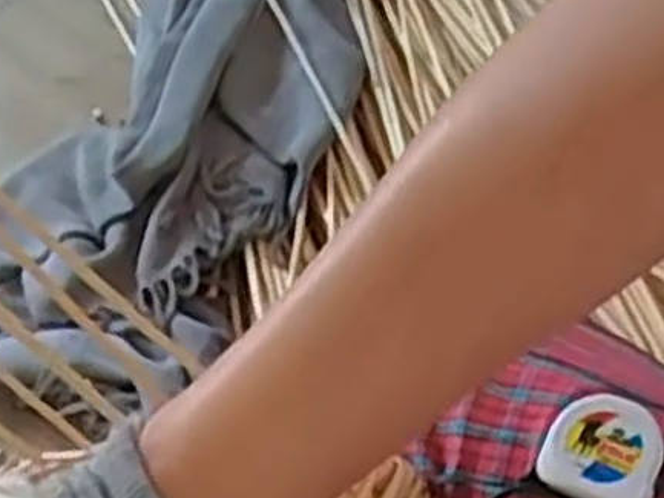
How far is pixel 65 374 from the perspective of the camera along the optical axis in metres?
1.090

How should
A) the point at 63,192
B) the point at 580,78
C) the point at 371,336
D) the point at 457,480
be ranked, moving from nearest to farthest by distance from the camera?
the point at 580,78 < the point at 371,336 < the point at 457,480 < the point at 63,192

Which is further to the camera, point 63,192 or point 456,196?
point 63,192

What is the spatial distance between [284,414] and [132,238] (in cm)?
79.3

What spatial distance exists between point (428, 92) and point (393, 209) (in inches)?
35.69

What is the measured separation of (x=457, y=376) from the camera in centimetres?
34.4

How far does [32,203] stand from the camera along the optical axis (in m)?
1.192

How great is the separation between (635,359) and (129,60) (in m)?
0.850

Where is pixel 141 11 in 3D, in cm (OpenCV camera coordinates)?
(-20.9, -26.0, 137.1)

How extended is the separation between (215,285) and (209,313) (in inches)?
1.16

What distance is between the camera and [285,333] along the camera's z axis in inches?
13.66

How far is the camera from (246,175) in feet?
3.768

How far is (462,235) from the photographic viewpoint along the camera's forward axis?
329 mm

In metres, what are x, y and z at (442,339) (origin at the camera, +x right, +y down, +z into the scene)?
(0.031, 0.026, 0.341)

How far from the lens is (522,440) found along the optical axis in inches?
22.49

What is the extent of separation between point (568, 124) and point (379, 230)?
0.060 metres

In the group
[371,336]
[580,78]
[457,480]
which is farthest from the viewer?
[457,480]

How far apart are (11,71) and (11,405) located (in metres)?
0.412

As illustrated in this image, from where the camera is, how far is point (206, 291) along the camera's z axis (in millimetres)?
1090

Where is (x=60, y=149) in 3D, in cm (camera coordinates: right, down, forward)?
(-26.9, -9.8, 122.5)

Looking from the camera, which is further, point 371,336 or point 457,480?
point 457,480

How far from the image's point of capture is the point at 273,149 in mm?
1162

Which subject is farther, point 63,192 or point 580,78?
point 63,192
